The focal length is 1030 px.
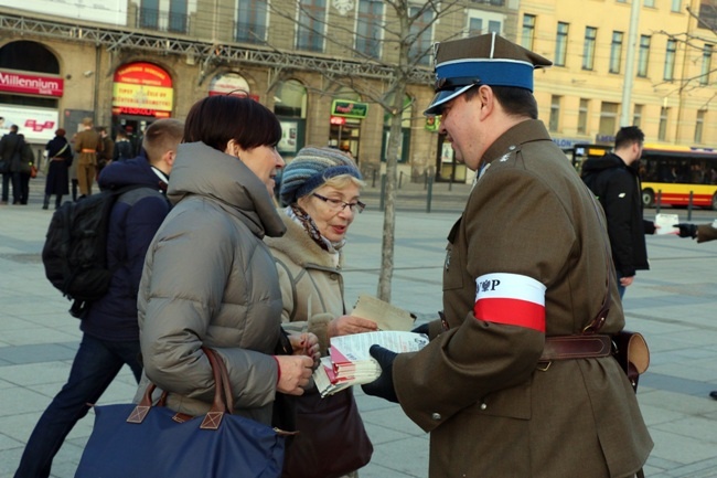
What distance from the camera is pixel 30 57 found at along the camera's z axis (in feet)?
121

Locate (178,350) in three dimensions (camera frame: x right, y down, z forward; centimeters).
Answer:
(-49, 30, 279)

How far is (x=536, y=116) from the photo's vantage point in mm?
2799

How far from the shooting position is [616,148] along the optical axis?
8.81 meters

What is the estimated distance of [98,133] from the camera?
23.8m

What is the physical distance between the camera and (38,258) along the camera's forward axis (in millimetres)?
13250

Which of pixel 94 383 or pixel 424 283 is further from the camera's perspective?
pixel 424 283

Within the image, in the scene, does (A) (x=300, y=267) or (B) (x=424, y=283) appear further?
(B) (x=424, y=283)

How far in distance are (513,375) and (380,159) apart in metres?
44.5

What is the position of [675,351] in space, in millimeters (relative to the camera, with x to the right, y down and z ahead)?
(2950, 1047, 9602)

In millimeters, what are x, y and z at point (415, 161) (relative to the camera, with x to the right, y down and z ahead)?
(2636, -3584, 47906)

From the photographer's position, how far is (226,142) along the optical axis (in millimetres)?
3180

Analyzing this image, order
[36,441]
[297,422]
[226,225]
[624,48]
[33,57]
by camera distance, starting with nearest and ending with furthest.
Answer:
[226,225] < [297,422] < [36,441] < [33,57] < [624,48]

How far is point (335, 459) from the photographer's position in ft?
11.7

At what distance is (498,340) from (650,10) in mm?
54780

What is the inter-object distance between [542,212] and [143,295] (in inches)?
47.5

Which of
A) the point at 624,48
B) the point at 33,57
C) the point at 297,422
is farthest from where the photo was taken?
the point at 624,48

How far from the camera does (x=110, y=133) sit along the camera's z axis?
38.8 metres

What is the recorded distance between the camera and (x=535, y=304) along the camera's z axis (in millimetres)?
2453

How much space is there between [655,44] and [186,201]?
5455 centimetres

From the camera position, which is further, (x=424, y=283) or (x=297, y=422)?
(x=424, y=283)

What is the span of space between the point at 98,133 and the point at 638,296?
1447 cm

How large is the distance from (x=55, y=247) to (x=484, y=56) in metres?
2.64
